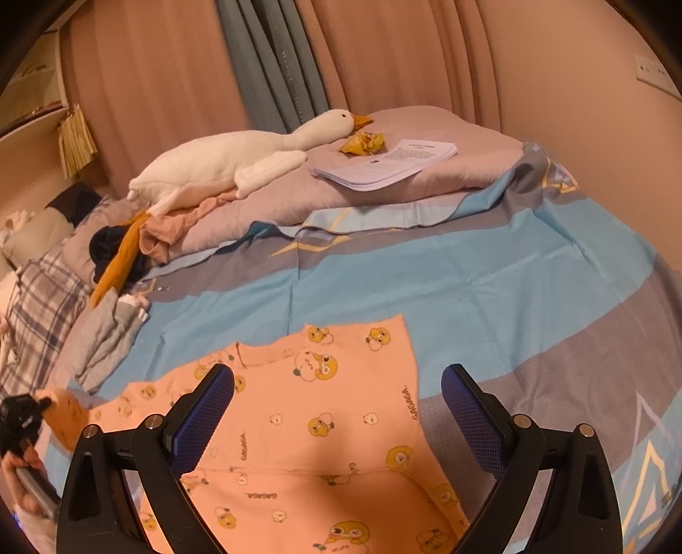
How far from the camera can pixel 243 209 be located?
0.540 meters

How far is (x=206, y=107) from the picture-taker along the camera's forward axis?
2.975 feet

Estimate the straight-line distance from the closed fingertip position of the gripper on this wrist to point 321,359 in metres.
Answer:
0.150

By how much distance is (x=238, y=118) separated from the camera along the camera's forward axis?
3.205 ft

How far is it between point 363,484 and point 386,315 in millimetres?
186

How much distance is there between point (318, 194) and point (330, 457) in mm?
449

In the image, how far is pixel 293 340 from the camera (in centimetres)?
30.6

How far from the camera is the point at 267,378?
10.52 inches

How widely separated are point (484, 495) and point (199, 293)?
497 mm

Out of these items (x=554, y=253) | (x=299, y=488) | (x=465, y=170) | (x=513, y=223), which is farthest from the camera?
(x=465, y=170)

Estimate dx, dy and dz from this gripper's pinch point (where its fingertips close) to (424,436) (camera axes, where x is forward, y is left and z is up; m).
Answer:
(0.064, -0.071, -0.087)

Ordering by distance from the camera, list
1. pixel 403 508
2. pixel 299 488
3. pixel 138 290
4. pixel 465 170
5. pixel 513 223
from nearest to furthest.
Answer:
pixel 403 508, pixel 299 488, pixel 513 223, pixel 465 170, pixel 138 290

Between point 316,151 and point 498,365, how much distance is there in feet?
2.450

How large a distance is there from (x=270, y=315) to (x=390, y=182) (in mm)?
312

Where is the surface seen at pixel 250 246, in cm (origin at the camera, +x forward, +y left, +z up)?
(48.7, 17.4, 8.9)

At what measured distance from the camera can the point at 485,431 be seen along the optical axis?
68 mm

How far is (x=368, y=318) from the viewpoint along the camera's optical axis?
0.307 meters

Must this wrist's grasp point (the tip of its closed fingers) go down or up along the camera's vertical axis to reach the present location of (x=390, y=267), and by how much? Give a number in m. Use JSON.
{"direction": "up", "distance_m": 0.071}

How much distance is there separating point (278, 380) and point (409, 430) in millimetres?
142

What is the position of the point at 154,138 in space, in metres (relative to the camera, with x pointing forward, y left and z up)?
(0.946, 0.975, 0.811)

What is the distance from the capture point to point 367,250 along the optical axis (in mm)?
396

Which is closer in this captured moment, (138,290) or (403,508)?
(403,508)

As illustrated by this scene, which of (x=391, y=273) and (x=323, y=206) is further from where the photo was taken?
(x=323, y=206)

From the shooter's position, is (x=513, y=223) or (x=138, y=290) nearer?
(x=513, y=223)

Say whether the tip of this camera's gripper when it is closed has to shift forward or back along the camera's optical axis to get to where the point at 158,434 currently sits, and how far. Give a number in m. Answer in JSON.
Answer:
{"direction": "back", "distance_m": 0.072}

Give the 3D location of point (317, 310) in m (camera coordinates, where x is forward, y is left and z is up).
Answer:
(0.335, 0.029, -0.023)

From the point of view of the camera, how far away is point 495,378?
0.208 meters
